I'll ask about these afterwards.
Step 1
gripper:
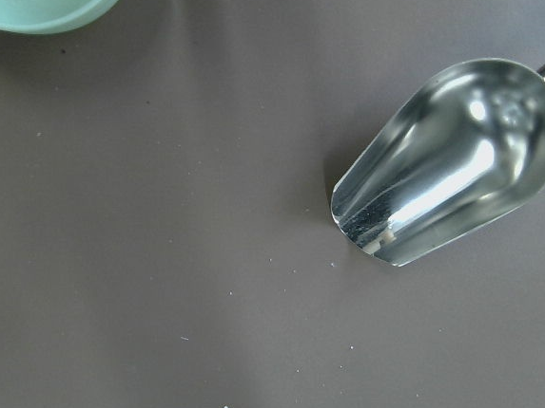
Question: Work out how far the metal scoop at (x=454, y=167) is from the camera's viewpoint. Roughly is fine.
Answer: 28 cm

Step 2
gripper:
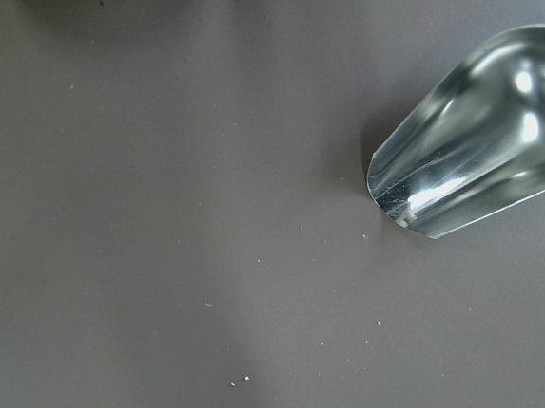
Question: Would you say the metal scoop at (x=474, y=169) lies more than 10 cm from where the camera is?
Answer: yes

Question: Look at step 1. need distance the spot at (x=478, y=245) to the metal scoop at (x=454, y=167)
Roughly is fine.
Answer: 7 cm

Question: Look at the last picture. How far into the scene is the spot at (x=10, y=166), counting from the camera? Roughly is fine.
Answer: 30 cm

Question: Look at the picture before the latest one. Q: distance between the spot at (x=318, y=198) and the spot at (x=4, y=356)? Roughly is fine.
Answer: 25 cm

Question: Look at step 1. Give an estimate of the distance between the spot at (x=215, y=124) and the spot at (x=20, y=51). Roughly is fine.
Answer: 14 cm

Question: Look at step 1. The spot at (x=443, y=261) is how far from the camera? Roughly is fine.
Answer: 31 cm

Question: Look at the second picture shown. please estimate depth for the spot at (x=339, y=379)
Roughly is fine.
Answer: 32 cm

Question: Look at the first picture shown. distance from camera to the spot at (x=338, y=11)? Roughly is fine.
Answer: 29 cm

